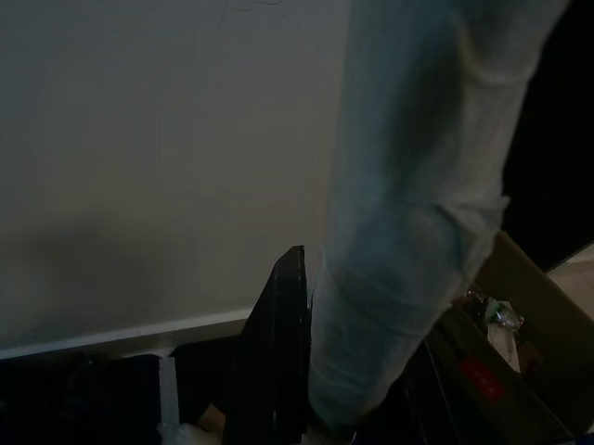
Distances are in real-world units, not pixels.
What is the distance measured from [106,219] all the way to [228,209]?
0.429 feet

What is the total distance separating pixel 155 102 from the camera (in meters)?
0.309

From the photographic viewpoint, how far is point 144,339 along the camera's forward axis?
644 mm

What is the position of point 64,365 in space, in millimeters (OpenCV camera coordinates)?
(-357, 217, 585)

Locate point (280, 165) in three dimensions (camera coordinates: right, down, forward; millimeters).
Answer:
(-17, -65, 410)

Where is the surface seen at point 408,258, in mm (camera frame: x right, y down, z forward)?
(19, 6, 63)

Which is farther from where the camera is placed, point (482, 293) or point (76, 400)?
point (482, 293)

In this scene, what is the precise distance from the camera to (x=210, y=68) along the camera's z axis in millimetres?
298

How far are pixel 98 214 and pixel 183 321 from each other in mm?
317

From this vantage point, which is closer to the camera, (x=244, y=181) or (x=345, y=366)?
(x=345, y=366)

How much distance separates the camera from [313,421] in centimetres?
6.8

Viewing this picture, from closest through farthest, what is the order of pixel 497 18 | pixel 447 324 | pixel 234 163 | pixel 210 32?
pixel 497 18, pixel 210 32, pixel 234 163, pixel 447 324

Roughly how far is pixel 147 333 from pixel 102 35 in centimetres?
50.3

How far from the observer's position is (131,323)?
601 mm

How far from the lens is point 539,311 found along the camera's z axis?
0.885m

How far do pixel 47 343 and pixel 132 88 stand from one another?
0.465 m

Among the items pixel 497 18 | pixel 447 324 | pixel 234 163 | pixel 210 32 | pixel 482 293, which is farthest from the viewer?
pixel 482 293

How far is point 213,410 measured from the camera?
0.650 meters

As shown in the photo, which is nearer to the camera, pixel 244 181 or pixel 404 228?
pixel 404 228

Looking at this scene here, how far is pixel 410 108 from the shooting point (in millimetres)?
54

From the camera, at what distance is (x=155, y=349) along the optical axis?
68.1cm

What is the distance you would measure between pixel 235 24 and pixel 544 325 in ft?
3.150

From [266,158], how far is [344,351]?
348 mm
